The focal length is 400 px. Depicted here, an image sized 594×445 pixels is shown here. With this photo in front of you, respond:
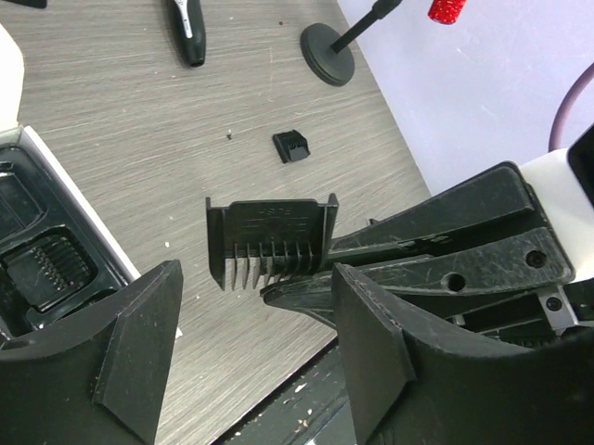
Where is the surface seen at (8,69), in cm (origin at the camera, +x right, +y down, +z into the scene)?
(-19.7, -10.5, 25.6)

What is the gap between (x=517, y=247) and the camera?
17.5cm

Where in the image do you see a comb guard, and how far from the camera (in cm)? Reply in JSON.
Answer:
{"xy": [273, 243], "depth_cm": 15.7}

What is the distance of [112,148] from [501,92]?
1.981ft

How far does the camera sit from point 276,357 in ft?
1.457

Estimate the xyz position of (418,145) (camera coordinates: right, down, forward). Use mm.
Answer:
(224, -145, 772)

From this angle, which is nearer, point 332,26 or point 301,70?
point 301,70

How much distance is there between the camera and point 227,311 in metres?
0.422

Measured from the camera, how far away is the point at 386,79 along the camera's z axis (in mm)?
786

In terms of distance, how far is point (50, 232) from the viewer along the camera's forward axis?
11.24 inches

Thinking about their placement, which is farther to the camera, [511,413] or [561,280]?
[561,280]

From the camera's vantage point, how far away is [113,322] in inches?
3.35

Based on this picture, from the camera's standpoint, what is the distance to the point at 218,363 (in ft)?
1.304

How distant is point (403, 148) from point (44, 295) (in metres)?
0.631

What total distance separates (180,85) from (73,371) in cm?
45.9

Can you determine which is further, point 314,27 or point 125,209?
point 314,27

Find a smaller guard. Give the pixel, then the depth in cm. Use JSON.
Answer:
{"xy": [290, 147], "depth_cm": 54.6}

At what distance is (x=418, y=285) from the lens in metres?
0.175

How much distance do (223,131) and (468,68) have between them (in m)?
0.453
